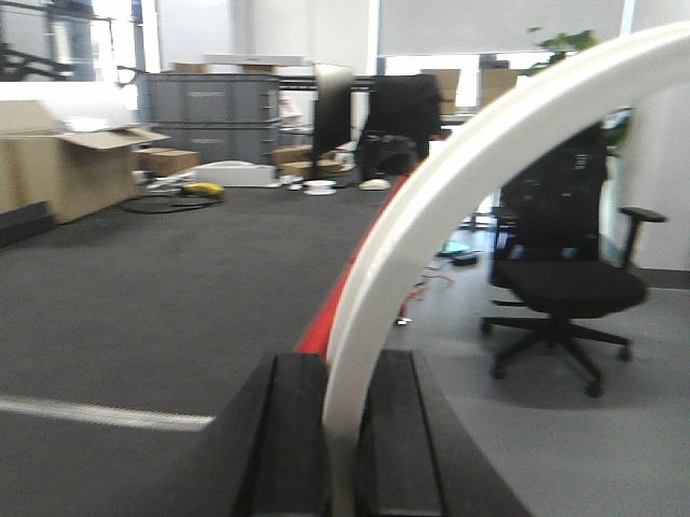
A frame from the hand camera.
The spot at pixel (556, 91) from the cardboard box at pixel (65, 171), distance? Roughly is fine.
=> Around 162 cm.
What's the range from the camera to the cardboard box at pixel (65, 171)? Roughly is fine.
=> About 150 cm from the camera.
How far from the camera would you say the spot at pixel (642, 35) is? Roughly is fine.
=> Estimated at 9 cm.
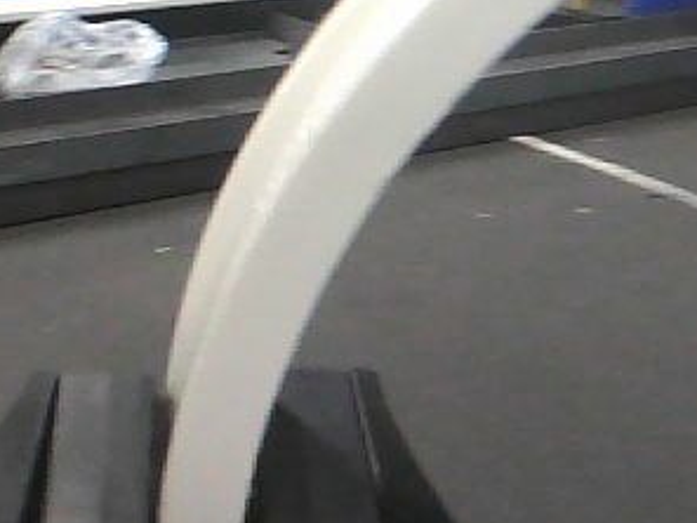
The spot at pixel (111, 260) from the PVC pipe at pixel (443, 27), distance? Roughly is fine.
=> Around 88 cm.
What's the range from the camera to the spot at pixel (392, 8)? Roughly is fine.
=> About 10 cm from the camera.
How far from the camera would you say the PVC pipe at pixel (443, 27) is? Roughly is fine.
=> Estimated at 9 cm.
